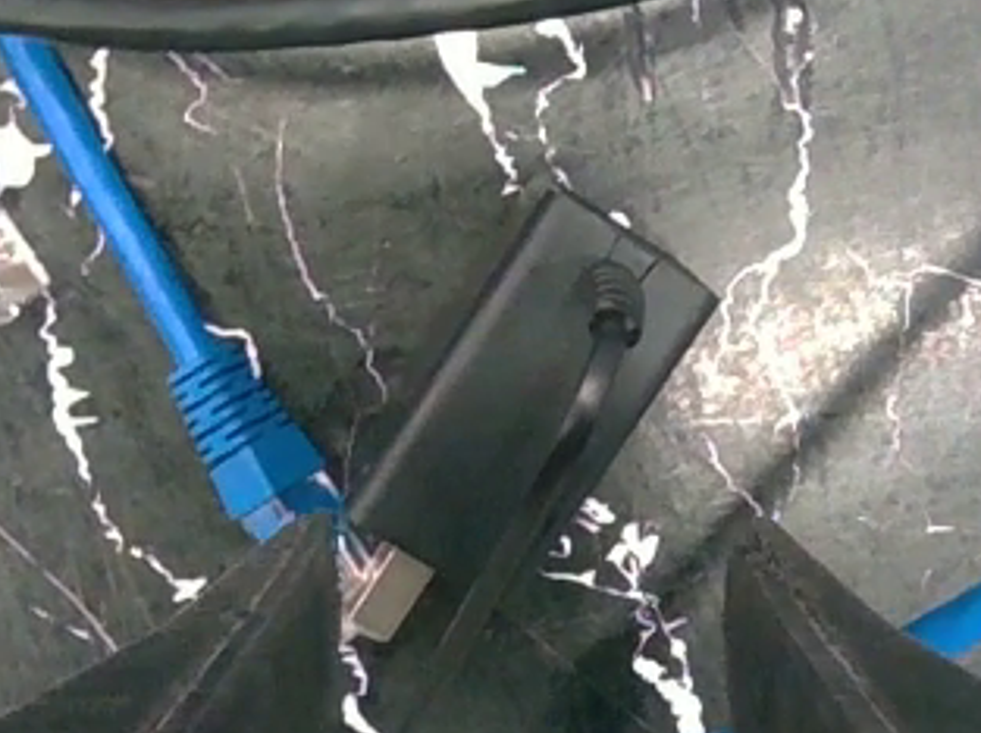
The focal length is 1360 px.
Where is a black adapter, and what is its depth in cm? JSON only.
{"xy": [449, 474], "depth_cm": 16.7}
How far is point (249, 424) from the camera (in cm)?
18.3
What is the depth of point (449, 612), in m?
0.188
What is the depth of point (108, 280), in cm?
19.5
